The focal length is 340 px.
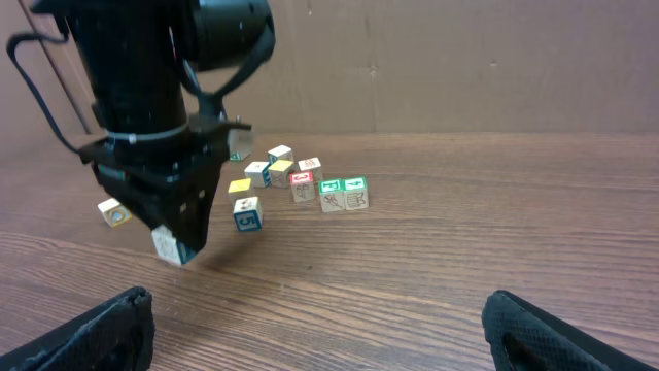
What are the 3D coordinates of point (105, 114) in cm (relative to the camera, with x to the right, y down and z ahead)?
(-15.0, -4.7, 22.5)

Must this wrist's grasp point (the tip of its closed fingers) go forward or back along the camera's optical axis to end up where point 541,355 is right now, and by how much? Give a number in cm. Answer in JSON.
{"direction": "back", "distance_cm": 2.3}

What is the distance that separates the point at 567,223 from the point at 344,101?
40.9 cm

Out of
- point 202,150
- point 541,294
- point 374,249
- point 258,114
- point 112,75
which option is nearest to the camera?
point 112,75

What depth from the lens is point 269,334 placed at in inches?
11.49

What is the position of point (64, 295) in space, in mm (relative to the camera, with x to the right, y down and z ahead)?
(-296, 125, 373)

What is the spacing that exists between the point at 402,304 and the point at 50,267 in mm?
436

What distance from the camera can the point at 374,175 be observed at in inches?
19.67

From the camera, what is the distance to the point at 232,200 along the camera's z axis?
462 mm

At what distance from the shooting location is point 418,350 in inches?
10.22

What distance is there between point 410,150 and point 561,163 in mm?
211

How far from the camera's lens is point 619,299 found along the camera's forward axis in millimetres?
271

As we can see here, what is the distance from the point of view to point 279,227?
426 mm

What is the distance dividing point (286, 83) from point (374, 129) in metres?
0.193

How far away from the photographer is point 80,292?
373mm

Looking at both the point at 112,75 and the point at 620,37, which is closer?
the point at 112,75

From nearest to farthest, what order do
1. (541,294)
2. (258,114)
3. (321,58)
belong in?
(541,294) → (321,58) → (258,114)

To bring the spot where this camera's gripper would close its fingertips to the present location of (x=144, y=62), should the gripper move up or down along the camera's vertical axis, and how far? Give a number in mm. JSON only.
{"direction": "up", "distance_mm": 113}

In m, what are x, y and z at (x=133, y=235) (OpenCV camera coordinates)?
(-0.265, 0.070, 0.455)

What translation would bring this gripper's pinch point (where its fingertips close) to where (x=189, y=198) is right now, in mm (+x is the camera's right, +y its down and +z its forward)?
(-108, -24, 168)

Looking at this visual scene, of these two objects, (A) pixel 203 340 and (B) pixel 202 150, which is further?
(A) pixel 203 340

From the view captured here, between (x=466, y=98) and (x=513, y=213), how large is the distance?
0.252 metres

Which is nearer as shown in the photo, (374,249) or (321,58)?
(374,249)

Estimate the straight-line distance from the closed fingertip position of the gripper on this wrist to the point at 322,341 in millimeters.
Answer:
208

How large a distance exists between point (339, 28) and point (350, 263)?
0.411m

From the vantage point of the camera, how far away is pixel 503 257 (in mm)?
328

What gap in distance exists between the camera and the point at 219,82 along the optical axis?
69.7 cm
